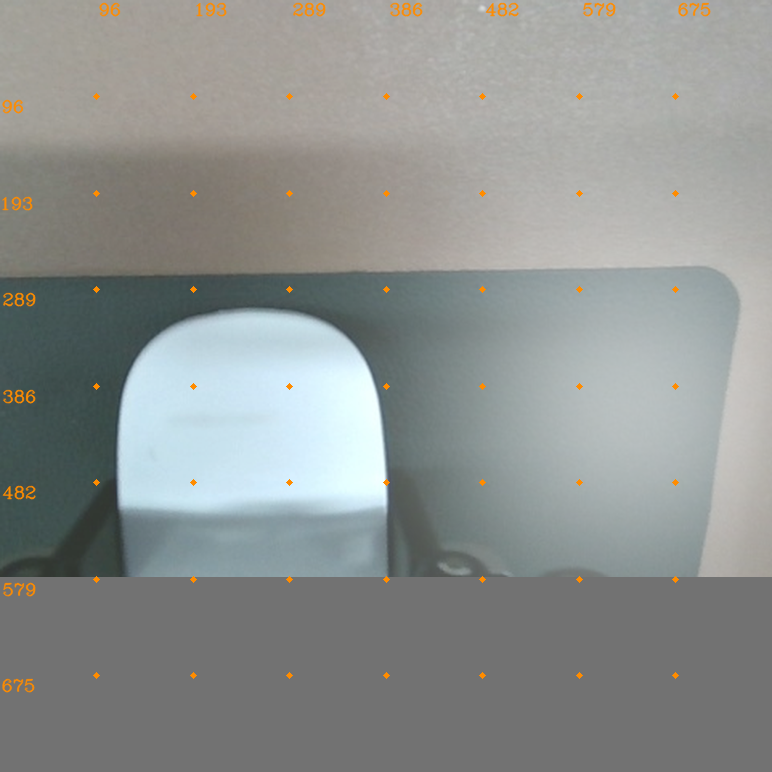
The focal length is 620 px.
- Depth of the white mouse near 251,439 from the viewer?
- 13.7 centimetres
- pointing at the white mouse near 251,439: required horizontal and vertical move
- 0.0 centimetres left; 2.7 centimetres up
